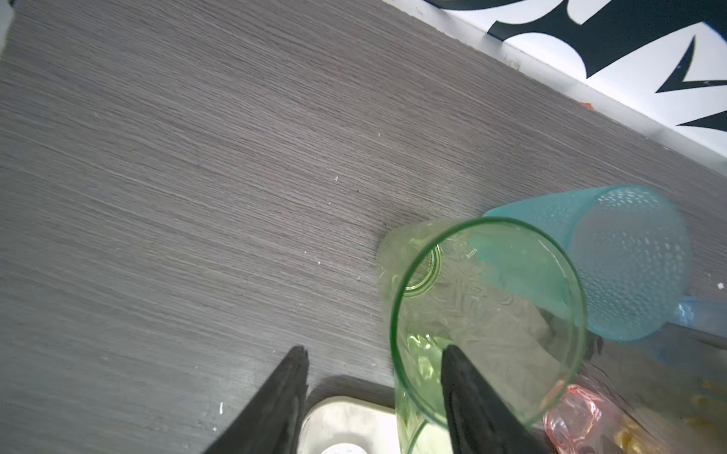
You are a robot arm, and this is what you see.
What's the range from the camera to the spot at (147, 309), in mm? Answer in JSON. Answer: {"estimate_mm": 209}
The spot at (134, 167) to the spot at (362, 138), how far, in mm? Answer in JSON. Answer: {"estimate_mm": 188}
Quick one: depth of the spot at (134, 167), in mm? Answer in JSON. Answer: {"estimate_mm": 206}
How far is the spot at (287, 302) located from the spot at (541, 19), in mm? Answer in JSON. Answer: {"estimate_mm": 316}
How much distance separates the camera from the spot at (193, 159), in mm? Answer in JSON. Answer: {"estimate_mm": 211}
